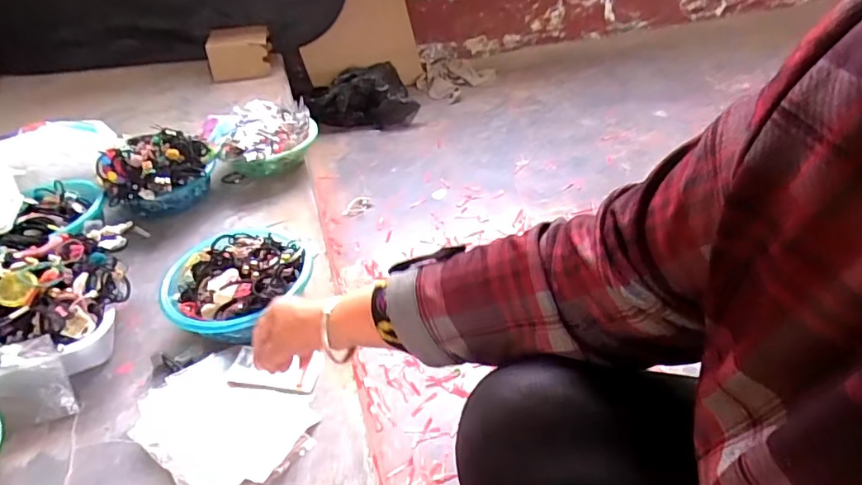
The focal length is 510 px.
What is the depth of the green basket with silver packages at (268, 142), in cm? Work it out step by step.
Opposite edges: (203, 131), (318, 131)
Actual size ≈ 26.5 cm
Size in the image = 318 - 203 = 115 px
Depth = focal length × actual size / size in the image = 510 × 26.5 / 115 = 117.5 cm
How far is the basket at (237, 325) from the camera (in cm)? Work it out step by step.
Opposite edges: (161, 282), (310, 281)
Actual size ≈ 24.0 cm
Size in the image = √((310 - 161)² + (282 - 281)²) = 149 px
Depth = focal length × actual size / size in the image = 510 × 24.0 / 149 = 82.1 cm
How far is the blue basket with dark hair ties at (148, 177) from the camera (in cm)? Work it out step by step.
Opposite edges: (95, 171), (211, 171)
Actual size ≈ 23.4 cm
Size in the image = 211 - 95 = 116 px
Depth = focal length × actual size / size in the image = 510 × 23.4 / 116 = 102.9 cm
